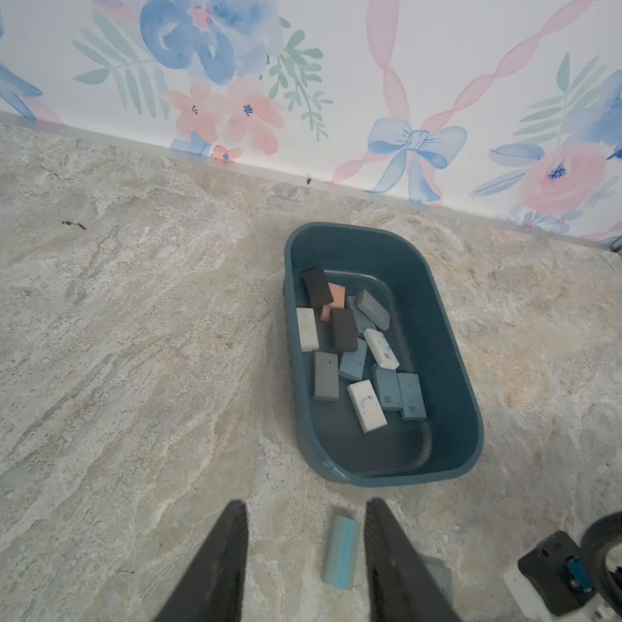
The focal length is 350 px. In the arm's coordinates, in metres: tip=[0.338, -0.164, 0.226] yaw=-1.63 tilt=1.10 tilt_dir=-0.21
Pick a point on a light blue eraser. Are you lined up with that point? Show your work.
Light blue eraser: pixel (341, 555)
Where the gripper would land if it went straight down: (227, 553)
Offset right in the image: about 0.085 m
Offset up in the image: about -0.001 m
Image right, in the arm's axes = (cos(yaw), sin(yaw)) = (cos(-1.63), sin(-1.63)) = (-0.059, -0.998)
Image up, in the arm's axes = (-sin(yaw), cos(yaw)) = (0.998, -0.059)
Move = offset right * image right + offset up * image up = 0.085 * (-0.059, -0.998) + (-0.001) * (0.998, -0.059) = (-0.006, -0.085) m
Target = tip + move = (0.338, -0.164) + (-0.006, -0.085) = (0.332, -0.249) m
Distance to move = sqrt((-0.006)^2 + (-0.085)^2) = 0.085 m
Lined up (within 0.02 m)? 0.085 >= 0.02, so no
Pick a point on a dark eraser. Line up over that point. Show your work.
Dark eraser: pixel (313, 277)
Where the gripper would land if it went straight down: (227, 553)
Offset right in the image: about 0.062 m
Offset up in the image: about 0.245 m
Image right, in the arm's axes = (cos(yaw), sin(yaw)) = (cos(-1.63), sin(-1.63)) = (-0.059, -0.998)
Image up, in the arm's axes = (-sin(yaw), cos(yaw)) = (0.998, -0.059)
Move = offset right * image right + offset up * image up = 0.062 * (-0.059, -0.998) + 0.245 * (0.998, -0.059) = (0.241, -0.076) m
Target = tip + move = (0.338, -0.164) + (0.241, -0.076) = (0.579, -0.240) m
Distance to move = sqrt(0.241^2 + (-0.076)^2) = 0.253 m
Lined up before the move (within 0.02 m)? 0.253 >= 0.02, so no
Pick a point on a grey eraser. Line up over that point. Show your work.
Grey eraser: pixel (324, 360)
Where the gripper would land if it went straight down: (227, 553)
Offset right in the image: about 0.074 m
Offset up in the image: about 0.152 m
Image right, in the arm's axes = (cos(yaw), sin(yaw)) = (cos(-1.63), sin(-1.63)) = (-0.059, -0.998)
Image up, in the arm's axes = (-sin(yaw), cos(yaw)) = (0.998, -0.059)
Move = offset right * image right + offset up * image up = 0.074 * (-0.059, -0.998) + 0.152 * (0.998, -0.059) = (0.147, -0.083) m
Target = tip + move = (0.338, -0.164) + (0.147, -0.083) = (0.485, -0.247) m
Distance to move = sqrt(0.147^2 + (-0.083)^2) = 0.169 m
Lined up before the move (within 0.02 m)? 0.169 >= 0.02, so no
